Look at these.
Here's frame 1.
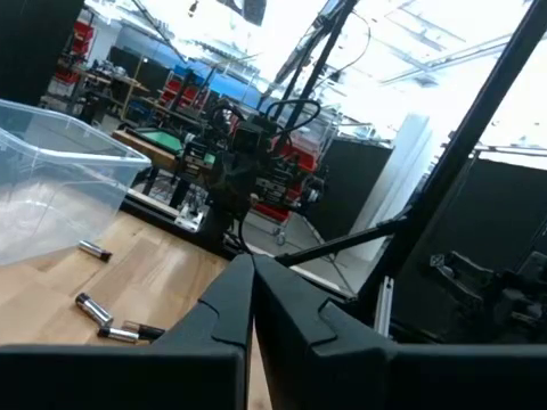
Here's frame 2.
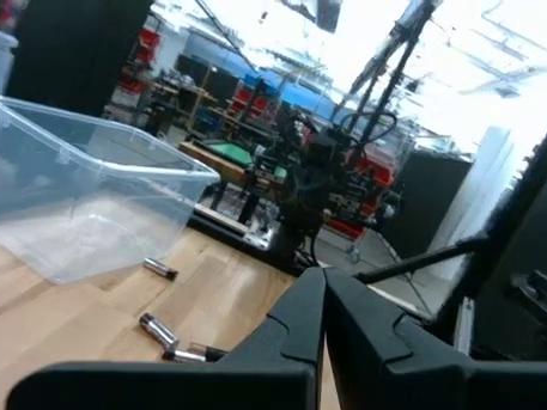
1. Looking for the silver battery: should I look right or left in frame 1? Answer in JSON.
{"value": "left"}
